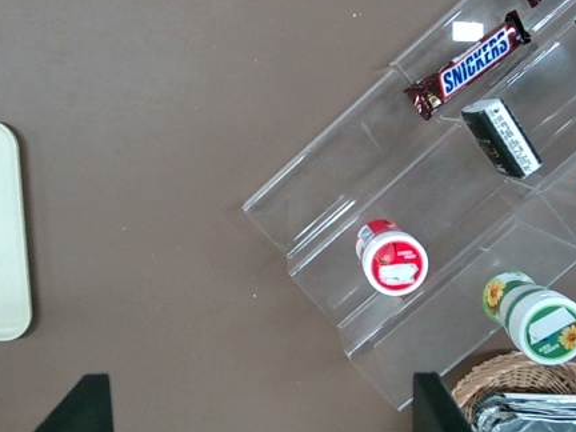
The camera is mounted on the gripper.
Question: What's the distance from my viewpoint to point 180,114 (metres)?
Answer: 0.601 m

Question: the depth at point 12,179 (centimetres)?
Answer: 61.8 cm

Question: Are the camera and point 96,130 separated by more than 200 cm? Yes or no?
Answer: no

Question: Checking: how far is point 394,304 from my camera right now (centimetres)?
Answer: 55.8 cm

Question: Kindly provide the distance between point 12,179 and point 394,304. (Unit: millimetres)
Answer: 454 mm

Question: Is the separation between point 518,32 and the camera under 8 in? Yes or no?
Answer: no

